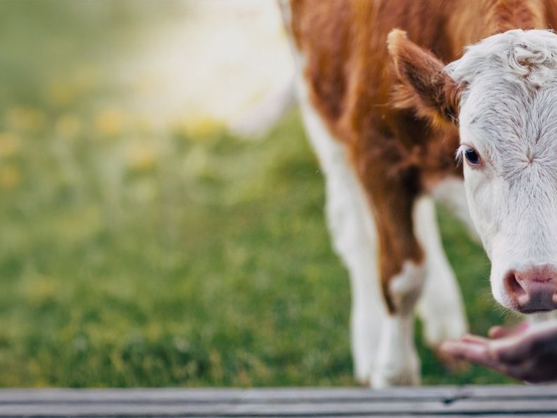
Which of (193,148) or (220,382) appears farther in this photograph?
(193,148)

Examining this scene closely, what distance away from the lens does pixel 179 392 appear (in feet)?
11.2

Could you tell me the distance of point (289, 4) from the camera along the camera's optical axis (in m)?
3.93

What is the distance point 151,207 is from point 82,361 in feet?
6.52

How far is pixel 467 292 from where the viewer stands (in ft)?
15.8

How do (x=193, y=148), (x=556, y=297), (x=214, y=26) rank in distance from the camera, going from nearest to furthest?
1. (x=556, y=297)
2. (x=193, y=148)
3. (x=214, y=26)

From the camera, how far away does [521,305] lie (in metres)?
2.11

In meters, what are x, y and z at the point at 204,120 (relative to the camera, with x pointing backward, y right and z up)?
(-6.93, -0.44, 0.53)

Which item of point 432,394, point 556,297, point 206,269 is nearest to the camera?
point 556,297

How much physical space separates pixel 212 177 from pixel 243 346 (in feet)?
7.38

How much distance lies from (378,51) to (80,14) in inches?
274

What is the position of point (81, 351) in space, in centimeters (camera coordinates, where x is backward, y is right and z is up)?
(-437, -74, -54)

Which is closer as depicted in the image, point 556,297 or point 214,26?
point 556,297

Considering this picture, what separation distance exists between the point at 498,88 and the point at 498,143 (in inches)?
4.1

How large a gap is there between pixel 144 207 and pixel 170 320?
1.55 metres

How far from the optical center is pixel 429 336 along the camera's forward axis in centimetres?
424

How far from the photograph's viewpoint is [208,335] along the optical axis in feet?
14.6

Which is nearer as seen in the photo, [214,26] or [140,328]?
[140,328]

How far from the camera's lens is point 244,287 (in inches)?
200

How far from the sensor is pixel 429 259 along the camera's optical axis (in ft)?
13.7

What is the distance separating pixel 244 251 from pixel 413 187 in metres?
2.36

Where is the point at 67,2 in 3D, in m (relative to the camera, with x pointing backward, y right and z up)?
(-9.69, -1.76, 1.73)

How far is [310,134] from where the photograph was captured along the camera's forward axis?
4.26 metres
